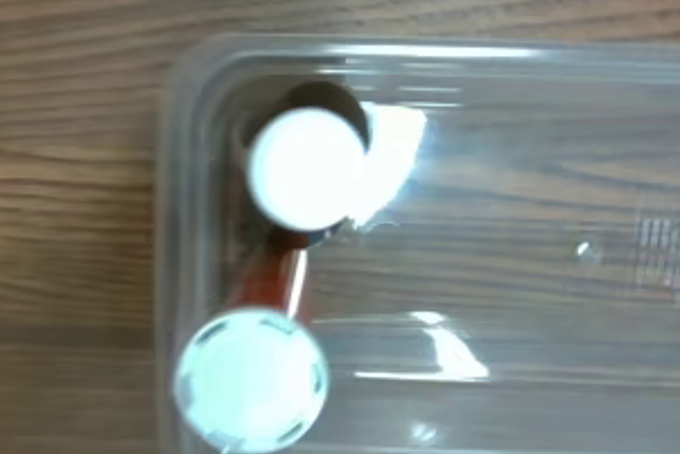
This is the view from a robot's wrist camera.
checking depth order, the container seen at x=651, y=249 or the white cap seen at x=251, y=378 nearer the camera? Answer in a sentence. Of the container seen at x=651, y=249 and the white cap seen at x=251, y=378, the camera is closer to the white cap.
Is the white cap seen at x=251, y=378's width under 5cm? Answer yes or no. yes
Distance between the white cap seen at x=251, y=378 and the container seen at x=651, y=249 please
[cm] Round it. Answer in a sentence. distance from the white cap seen at x=251, y=378 to the container seen at x=651, y=249 is roughly 21cm
